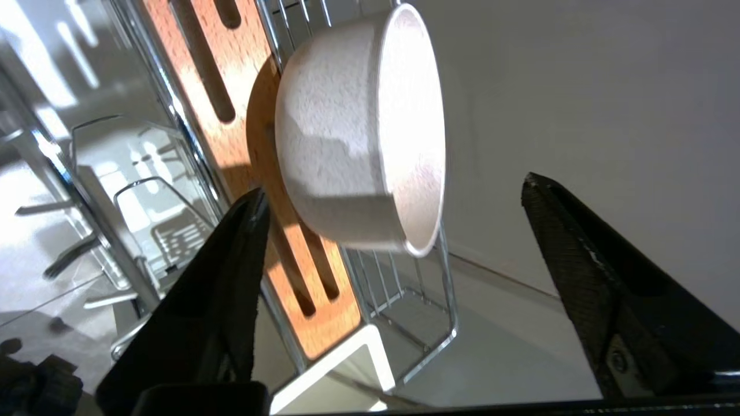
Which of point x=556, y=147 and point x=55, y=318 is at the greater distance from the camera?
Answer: That's point x=55, y=318.
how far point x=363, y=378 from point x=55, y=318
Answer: Close to 53.6 centimeters.
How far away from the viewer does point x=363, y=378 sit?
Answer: Roughly 27.0 centimeters.
